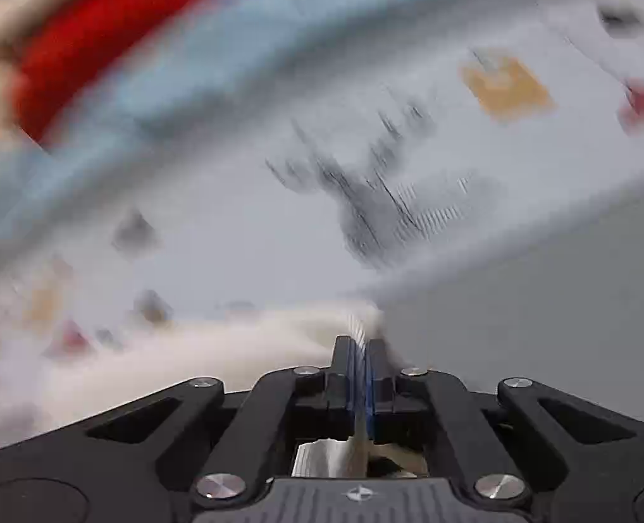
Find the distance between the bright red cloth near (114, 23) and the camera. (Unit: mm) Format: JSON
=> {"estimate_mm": 733}
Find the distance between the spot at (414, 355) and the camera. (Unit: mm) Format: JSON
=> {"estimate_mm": 287}
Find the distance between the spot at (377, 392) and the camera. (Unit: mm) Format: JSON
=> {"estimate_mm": 98}
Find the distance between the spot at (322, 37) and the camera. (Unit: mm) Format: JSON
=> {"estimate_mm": 661}
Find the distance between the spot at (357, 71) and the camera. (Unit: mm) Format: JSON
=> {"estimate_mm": 569}
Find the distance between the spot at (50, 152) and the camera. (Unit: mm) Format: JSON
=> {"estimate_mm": 917}
